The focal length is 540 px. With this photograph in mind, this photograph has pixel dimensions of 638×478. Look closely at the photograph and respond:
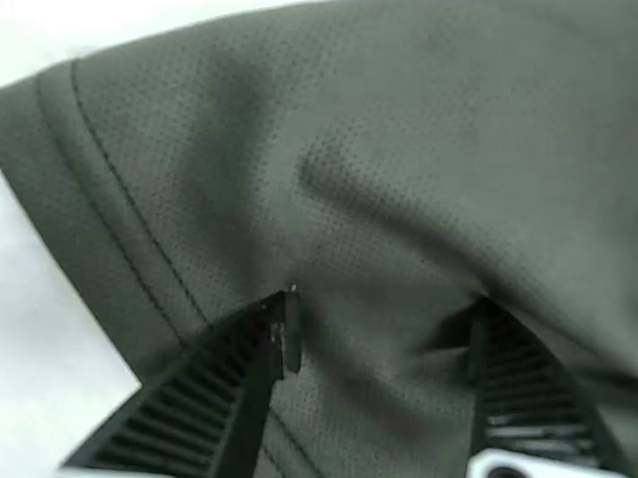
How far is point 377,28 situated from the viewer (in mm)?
102

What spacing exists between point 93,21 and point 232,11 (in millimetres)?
27

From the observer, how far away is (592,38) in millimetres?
110

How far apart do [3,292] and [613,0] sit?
0.480 feet

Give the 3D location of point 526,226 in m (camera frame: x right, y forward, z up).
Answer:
(0.042, 0.111, 0.003)

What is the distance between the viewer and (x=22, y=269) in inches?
4.94

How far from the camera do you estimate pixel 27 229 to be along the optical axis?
123mm

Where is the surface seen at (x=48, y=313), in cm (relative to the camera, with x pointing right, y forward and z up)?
(-6.3, 12.9, -1.7)

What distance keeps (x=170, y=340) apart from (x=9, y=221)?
4.4 centimetres

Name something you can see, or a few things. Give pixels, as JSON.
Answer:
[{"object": "hemmed fabric", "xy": [422, 147]}]

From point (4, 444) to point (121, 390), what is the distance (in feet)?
0.12

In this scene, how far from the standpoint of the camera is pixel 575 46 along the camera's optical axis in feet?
0.36

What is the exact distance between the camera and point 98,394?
0.14 m

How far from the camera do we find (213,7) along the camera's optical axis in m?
0.11

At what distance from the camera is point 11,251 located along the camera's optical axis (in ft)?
0.41
